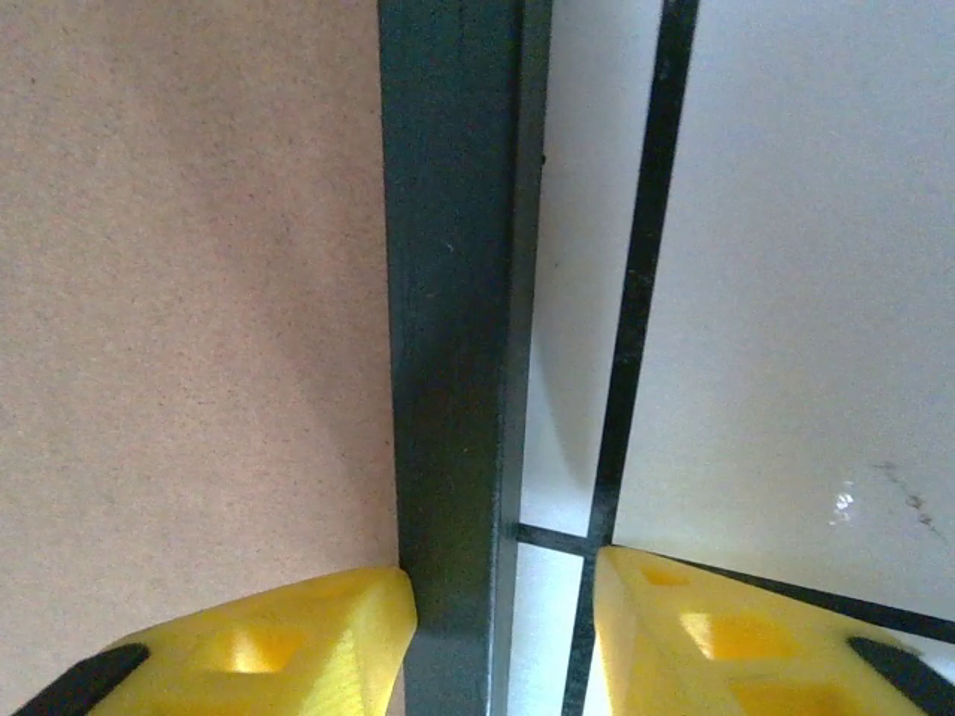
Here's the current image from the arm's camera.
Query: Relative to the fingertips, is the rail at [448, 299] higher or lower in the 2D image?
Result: Higher.
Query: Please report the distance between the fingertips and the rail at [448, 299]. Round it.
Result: 0.05 m.
